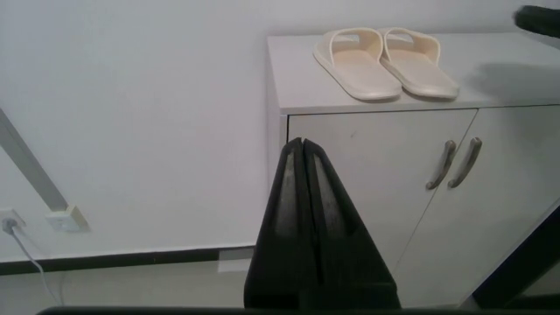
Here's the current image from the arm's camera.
[request] Less than 110 centimeters between the lens and pixel (x=306, y=38)? Return a boolean.
[reply] true
[request] Camera distance of pixel (x=206, y=266)? Measure in cm. Just the number.
[reply] 81.3
[request] From the camera, how far is pixel (x=149, y=70)? Measure in cm. Just the number.
[reply] 48.1
[request] Is it the case that pixel (x=411, y=154) is closer to the camera than pixel (x=302, y=126)? Return a boolean.
[reply] false
[request] Based on this photo, what's the distance between pixel (x=479, y=137) and pixel (x=149, y=70)? Measure in cm. Just the number.
[reply] 49.8
